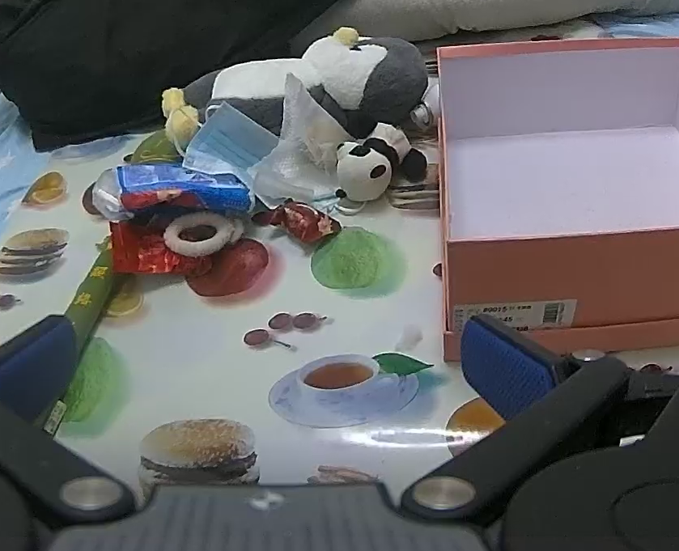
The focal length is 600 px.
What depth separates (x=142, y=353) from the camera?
509 millimetres

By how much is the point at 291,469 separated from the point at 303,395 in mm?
63

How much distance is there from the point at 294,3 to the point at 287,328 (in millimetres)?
492

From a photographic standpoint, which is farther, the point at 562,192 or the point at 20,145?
the point at 20,145

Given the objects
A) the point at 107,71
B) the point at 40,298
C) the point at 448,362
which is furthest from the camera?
the point at 107,71

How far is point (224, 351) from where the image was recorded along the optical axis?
1.645ft

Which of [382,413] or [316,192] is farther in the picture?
[316,192]

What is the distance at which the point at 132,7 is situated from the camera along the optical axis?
0.781 m

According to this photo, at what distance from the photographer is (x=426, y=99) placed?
2.304 ft

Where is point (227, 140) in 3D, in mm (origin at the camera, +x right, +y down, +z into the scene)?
(-119, -143, 621)

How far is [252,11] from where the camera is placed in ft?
2.517

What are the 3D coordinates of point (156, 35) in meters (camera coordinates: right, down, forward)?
(-0.256, -0.336, 0.772)

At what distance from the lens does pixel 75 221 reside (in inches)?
26.47

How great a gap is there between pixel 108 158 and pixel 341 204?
35.2cm

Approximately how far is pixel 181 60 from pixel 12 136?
1.066 ft

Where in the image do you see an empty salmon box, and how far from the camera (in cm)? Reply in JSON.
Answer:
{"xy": [608, 179], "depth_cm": 60.1}

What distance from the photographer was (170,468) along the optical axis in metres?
0.424

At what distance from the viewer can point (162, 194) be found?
1.824 ft
